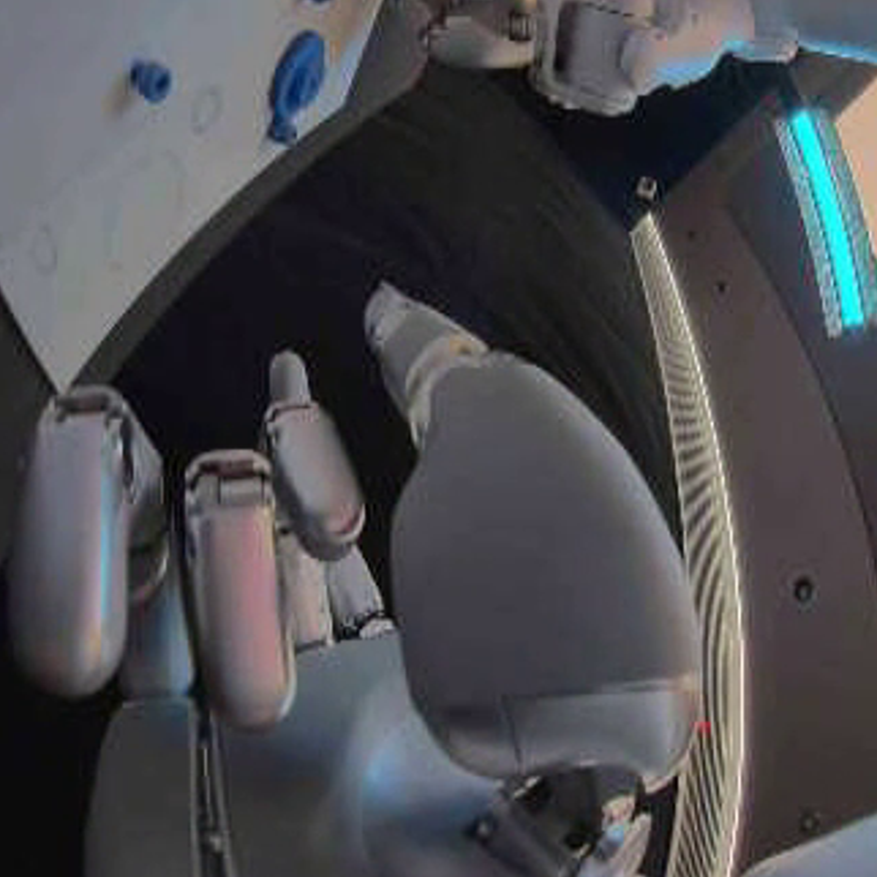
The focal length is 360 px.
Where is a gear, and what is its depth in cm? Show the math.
Position in the image: (295, 77)
Edges: (278, 139), (313, 33)
Size in the image = √((313 − 278)² + (139 − 33)²) = 112 px
Actual size ≈ 7.5 cm
Depth = focal length × actual size ÷ size in the image = 360 × 7.5 ÷ 112 = 24.1 cm
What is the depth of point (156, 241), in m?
0.20
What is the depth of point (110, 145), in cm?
11.9
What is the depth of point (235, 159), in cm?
24.0
